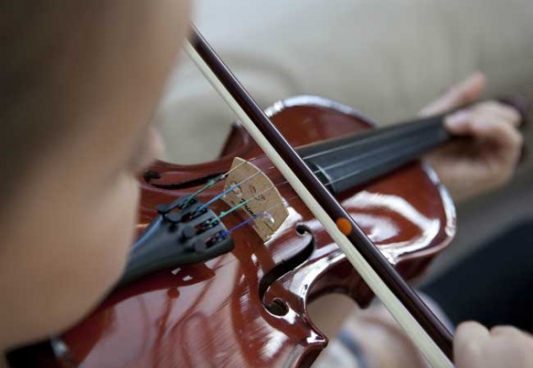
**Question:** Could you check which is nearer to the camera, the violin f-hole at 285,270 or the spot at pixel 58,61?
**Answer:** spot at pixel 58,61

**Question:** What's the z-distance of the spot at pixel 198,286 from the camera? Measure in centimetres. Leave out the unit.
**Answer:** 37.3

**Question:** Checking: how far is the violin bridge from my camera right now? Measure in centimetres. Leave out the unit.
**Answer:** 40.4

